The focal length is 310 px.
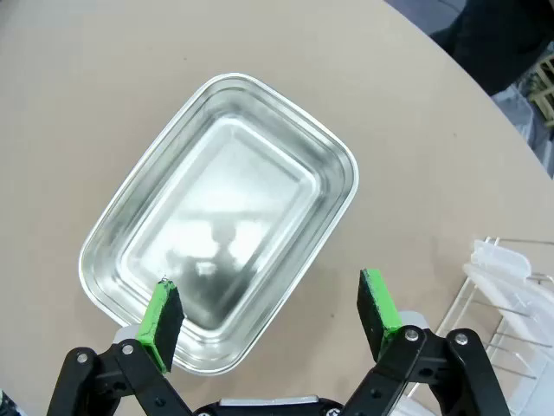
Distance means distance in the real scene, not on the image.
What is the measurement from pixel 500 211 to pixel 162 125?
0.361 metres

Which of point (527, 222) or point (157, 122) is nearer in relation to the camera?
point (157, 122)

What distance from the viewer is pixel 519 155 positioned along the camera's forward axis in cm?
31.4

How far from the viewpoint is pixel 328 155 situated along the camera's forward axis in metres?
0.246

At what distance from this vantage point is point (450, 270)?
0.273 meters

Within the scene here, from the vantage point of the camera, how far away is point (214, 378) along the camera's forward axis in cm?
22.9

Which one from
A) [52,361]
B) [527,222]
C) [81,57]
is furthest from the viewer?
[527,222]

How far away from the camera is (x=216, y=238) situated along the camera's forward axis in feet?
0.798

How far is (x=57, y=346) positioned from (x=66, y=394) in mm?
211

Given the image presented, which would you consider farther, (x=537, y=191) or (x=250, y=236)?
(x=537, y=191)

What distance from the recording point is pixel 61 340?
212mm

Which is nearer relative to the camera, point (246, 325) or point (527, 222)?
point (246, 325)

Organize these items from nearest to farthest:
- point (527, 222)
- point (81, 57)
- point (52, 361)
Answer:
1. point (52, 361)
2. point (81, 57)
3. point (527, 222)

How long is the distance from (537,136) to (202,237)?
1906mm

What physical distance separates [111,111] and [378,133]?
0.249 m

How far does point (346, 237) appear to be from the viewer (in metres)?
0.260

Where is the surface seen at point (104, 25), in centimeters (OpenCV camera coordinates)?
(-19.0, -20.3, 25.7)

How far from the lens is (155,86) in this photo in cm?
25.5

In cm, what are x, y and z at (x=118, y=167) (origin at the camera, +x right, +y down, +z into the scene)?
(-13.8, -3.9, 24.1)

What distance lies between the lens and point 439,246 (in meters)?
0.274

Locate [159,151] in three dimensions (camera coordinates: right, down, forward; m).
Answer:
(-0.089, -0.046, 0.218)

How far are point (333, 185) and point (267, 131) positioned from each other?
0.234 feet

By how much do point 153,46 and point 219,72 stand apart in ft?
0.251
